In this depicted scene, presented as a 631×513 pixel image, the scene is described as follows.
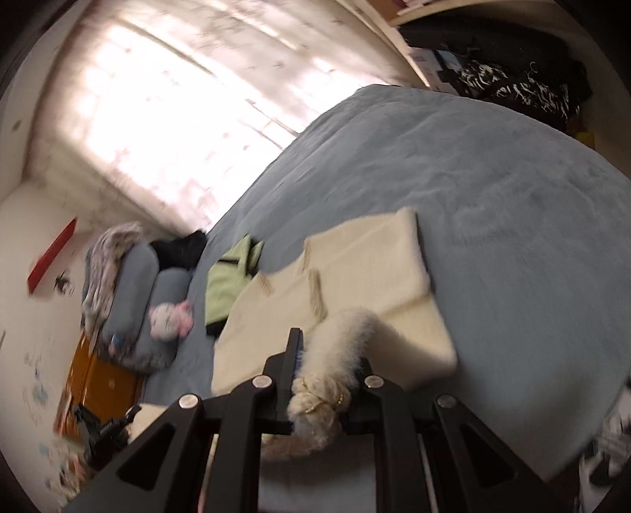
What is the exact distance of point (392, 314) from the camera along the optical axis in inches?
12.47

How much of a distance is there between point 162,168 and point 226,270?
102.6 cm

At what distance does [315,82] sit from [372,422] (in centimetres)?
143.4

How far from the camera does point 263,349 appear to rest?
471mm

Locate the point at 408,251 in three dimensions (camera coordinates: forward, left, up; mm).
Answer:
(349, -140, 32)

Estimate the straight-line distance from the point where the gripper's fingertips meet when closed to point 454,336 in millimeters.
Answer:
202

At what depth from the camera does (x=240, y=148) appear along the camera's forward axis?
128.1cm

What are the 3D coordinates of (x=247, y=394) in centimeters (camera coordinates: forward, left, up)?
(7.1, 2.3, -4.1)

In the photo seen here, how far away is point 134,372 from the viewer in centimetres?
108.8

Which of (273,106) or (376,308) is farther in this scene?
(273,106)

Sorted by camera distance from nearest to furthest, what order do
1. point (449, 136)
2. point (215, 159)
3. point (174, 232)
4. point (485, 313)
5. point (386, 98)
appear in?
point (485, 313), point (449, 136), point (386, 98), point (215, 159), point (174, 232)

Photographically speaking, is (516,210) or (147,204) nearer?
(516,210)

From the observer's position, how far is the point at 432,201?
378 millimetres

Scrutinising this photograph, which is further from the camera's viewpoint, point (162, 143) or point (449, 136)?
point (162, 143)

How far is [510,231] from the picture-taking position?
0.807ft

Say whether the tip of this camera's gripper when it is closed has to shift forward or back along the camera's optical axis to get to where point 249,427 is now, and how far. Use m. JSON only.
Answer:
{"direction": "back", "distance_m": 0.072}

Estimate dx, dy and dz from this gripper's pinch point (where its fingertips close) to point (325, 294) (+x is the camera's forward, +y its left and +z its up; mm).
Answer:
(301, -14, -3)

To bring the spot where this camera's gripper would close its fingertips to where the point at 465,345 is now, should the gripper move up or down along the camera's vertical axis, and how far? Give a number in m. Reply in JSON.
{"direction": "down", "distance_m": 0.047}

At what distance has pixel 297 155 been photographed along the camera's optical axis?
1.03 meters

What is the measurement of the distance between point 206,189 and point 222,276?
88.4 cm

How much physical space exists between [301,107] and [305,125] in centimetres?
11.6

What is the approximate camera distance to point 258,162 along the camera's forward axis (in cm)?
135.2

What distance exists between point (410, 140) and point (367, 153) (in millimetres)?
141

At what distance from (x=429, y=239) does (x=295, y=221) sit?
453 millimetres

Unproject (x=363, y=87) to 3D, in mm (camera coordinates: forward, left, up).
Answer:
(956, -241, 946)

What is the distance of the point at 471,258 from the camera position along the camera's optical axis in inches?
10.94

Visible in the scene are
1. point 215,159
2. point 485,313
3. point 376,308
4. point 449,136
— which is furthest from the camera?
point 215,159
